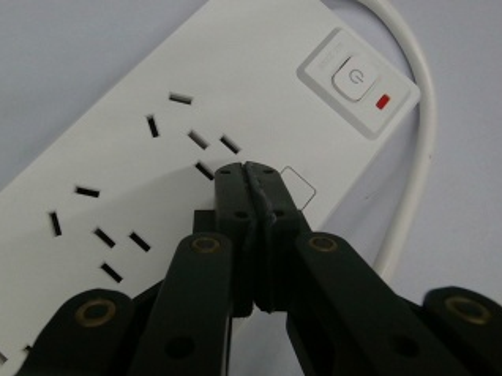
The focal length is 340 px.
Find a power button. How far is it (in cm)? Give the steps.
Position in the image: (354, 78)
Opposite edges: (341, 66), (367, 89)
Span in pixels = √((367 - 341)² + (89 - 66)²) = 35 px
Real span ≈ 1.3 cm
Depth = focal length × real span / span in pixels = 340 × 1.3 / 35 = 12.6 cm
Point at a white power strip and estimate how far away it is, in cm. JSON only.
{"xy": [254, 89], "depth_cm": 12.3}
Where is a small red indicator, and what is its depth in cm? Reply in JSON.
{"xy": [384, 98], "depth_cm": 12.8}
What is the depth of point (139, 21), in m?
0.148
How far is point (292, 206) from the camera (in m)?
0.082
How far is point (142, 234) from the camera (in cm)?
11.0
